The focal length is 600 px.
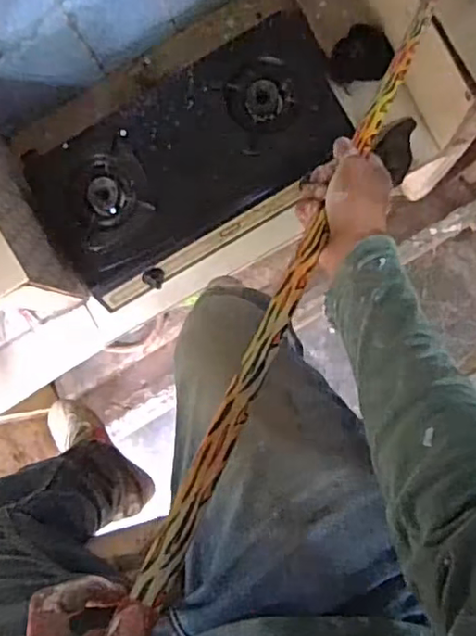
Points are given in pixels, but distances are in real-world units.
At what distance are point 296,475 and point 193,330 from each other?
16.4cm

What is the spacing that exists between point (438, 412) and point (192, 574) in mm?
260

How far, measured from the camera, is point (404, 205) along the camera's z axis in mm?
1987

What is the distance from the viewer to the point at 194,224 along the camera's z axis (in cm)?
140.6

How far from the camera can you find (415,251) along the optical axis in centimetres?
151.3

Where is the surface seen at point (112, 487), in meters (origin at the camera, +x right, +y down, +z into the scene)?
(-0.194, 0.264, 0.919)

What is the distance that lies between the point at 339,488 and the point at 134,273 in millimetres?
998

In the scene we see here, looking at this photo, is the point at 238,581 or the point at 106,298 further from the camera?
the point at 106,298

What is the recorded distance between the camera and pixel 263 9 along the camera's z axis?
1.50 m

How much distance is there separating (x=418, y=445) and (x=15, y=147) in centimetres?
150.7

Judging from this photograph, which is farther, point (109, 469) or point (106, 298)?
point (106, 298)

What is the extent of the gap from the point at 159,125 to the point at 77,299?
44.8 centimetres

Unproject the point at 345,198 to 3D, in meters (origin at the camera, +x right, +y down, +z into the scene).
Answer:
(0.088, -0.096, 0.496)

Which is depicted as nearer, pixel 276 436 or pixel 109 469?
pixel 276 436

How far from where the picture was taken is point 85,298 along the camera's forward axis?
145.4 centimetres

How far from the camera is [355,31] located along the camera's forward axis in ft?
4.65

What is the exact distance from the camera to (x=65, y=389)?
200.4 cm

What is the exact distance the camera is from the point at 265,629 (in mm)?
451

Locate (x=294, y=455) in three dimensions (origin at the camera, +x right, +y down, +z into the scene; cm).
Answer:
(4.8, 11.6, 49.4)

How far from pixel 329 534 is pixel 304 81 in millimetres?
1177

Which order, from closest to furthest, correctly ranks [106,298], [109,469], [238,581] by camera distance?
[238,581] → [109,469] → [106,298]

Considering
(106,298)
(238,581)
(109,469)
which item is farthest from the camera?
(106,298)

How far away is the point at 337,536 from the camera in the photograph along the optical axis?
18.22 inches
